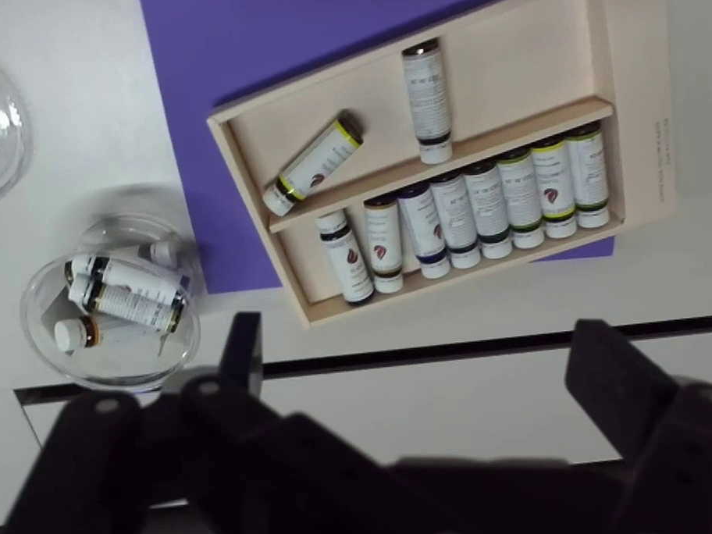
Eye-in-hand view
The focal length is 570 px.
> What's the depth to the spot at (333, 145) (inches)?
About 15.0 in
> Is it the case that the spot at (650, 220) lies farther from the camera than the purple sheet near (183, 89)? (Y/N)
Y
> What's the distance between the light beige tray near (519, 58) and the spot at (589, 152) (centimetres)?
About 8.0 cm
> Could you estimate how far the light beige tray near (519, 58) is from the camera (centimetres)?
About 39.0 cm
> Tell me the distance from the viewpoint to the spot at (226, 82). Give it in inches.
About 14.7 in
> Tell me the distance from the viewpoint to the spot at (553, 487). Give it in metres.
About 0.094 m
